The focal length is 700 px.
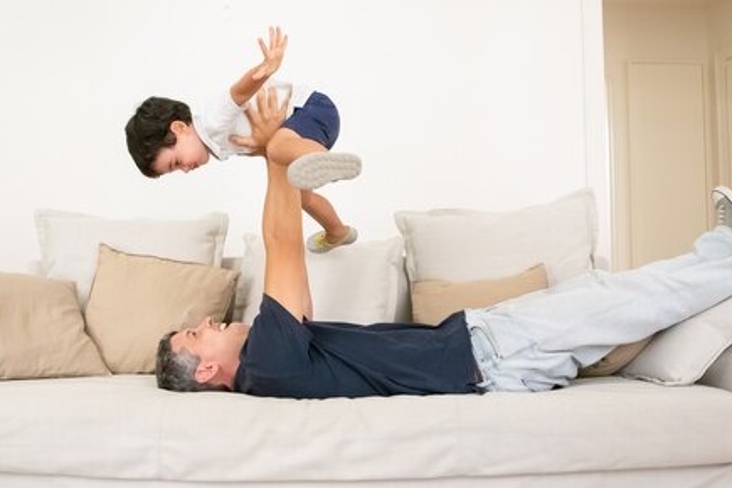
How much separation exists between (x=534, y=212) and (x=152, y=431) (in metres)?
1.51

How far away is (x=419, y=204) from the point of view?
10.7 ft

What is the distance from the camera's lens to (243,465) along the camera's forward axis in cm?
155

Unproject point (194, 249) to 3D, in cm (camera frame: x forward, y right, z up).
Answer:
(251, -63, -2)

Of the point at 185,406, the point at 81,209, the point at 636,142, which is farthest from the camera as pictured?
the point at 636,142

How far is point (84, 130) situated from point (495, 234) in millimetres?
1960

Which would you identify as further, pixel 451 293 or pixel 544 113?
pixel 544 113

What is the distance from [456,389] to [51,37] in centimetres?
257

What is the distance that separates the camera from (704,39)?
5.60 meters

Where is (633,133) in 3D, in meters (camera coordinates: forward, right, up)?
(5.50, 2.05, 0.84)

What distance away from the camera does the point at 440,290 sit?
7.60 ft

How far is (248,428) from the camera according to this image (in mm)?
1561

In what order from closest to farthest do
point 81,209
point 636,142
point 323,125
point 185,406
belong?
point 185,406 → point 323,125 → point 81,209 → point 636,142

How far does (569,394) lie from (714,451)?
1.11 feet

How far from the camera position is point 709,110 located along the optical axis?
216 inches

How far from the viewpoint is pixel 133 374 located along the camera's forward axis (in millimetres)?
2234

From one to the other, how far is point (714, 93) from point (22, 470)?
548cm

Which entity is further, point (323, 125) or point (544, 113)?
point (544, 113)

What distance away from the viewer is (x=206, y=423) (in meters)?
1.56

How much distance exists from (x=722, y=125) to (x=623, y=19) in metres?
1.11

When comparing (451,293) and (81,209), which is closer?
(451,293)

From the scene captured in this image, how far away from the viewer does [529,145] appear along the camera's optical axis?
3308 millimetres

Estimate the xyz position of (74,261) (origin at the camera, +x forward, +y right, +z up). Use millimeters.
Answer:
(2483, -1059, -64)
